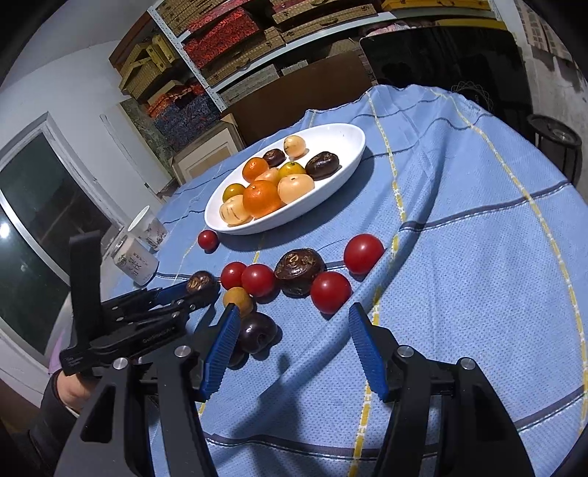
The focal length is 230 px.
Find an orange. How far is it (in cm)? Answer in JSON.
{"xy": [262, 199], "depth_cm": 25.1}
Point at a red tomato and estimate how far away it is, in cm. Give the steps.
Pixel: (331, 288)
Edges: (315, 306), (343, 276)
Span in the image = sqrt((343 - 315)**2 + (306 - 276)**2) = 41 px
Real span ~ 2.8 cm
Distance from the camera = focal length * real span / span in the image = 230 * 2.8 / 41 = 15.7 cm
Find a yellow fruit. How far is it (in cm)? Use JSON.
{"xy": [290, 168], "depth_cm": 26.3}
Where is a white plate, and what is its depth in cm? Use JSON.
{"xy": [341, 139], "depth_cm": 31.9}
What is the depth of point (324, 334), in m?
0.134
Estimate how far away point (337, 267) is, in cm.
18.7
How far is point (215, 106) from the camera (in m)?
1.216
